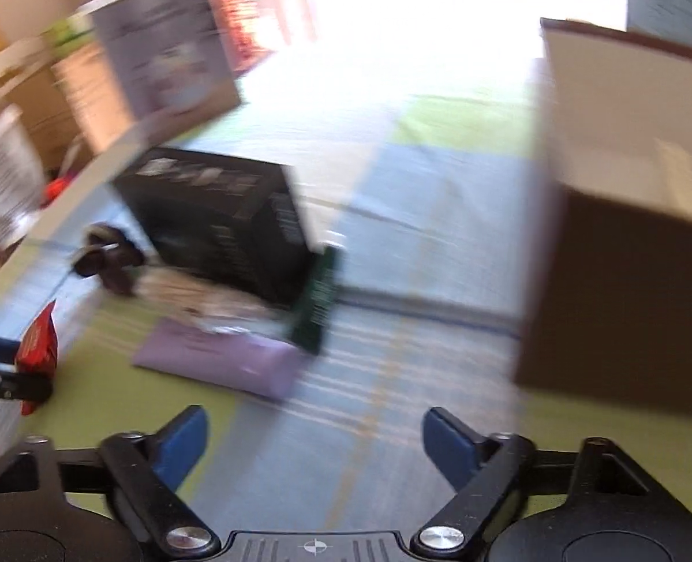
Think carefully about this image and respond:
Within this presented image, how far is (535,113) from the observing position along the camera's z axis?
37.7 centimetres

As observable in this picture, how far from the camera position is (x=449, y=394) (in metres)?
0.205

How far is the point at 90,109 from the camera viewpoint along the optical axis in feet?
3.087

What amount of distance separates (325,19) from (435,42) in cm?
90.3

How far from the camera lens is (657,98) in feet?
0.848

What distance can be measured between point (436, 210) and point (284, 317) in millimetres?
133

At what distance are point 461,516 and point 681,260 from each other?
0.368 ft

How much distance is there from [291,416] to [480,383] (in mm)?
97

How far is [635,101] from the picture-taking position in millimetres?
271

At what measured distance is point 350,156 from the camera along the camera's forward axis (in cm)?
35.8

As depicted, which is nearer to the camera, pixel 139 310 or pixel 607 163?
pixel 139 310

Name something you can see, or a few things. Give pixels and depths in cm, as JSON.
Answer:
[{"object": "green tube", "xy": [319, 300], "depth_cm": 24.4}, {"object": "brown cardboard box", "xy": [651, 309], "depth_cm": 12.9}]

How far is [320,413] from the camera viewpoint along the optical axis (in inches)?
8.19

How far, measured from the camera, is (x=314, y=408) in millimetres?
210

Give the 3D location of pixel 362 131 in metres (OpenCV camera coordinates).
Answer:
(0.016, -0.139, 0.385)

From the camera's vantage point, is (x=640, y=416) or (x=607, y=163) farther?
(x=607, y=163)

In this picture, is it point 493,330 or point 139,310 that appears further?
point 139,310

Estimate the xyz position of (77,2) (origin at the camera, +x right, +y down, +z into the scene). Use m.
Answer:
(-1.196, -1.325, 1.391)
